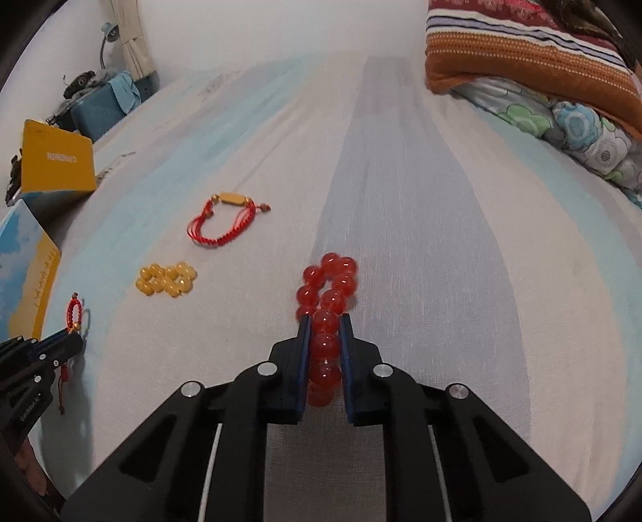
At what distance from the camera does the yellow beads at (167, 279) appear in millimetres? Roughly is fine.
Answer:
156 mm
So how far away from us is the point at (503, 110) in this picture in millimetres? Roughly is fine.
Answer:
407 mm
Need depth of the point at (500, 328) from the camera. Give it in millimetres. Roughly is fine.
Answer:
128 mm
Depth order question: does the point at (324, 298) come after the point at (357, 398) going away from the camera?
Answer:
Yes
